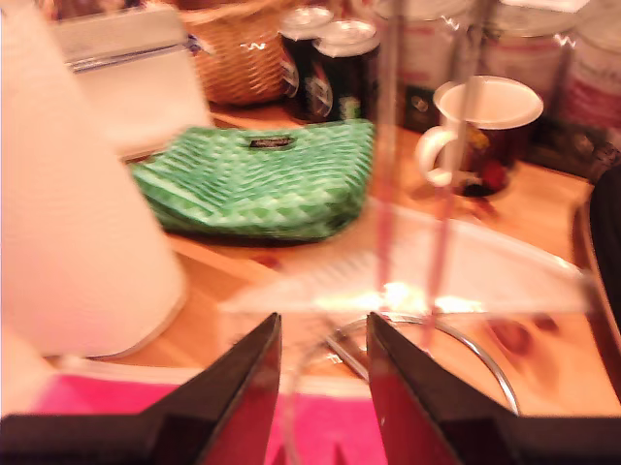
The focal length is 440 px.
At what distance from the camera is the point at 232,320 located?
32.5 cm

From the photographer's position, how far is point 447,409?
80mm

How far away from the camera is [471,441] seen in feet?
0.209

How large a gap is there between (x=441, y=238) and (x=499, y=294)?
6.8cm

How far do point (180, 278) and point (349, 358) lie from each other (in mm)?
146

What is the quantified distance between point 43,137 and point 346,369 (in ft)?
0.715

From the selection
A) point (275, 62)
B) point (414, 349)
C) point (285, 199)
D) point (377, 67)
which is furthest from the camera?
point (275, 62)

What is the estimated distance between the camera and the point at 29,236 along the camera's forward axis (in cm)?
24.1

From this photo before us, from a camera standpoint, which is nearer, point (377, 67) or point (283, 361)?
point (283, 361)

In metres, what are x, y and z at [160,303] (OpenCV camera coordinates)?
(-0.114, 0.050, 0.320)

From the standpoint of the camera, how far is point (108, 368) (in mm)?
304

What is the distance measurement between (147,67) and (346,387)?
388 millimetres

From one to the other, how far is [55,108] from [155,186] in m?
0.155

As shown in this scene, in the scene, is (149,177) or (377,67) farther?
(377,67)

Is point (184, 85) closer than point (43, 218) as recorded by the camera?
No

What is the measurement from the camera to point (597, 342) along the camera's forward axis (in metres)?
0.281

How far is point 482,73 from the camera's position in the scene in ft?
1.326

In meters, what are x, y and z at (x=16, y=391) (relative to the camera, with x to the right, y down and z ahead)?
(-0.204, 0.107, 0.299)

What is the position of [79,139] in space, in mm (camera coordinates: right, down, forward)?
(-128, -52, 238)

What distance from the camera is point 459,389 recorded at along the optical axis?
8.7 centimetres

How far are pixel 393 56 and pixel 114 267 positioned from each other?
33.9cm

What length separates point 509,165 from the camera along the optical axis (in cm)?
37.6

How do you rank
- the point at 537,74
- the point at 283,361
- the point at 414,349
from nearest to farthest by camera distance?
the point at 414,349 < the point at 283,361 < the point at 537,74
